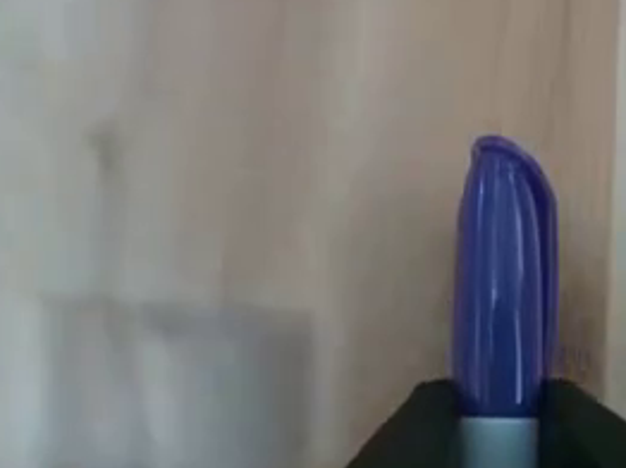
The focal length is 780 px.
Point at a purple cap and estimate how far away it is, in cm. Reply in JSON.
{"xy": [507, 216], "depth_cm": 9.8}
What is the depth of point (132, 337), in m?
0.113
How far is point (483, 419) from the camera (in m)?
0.095
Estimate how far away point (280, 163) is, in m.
0.119
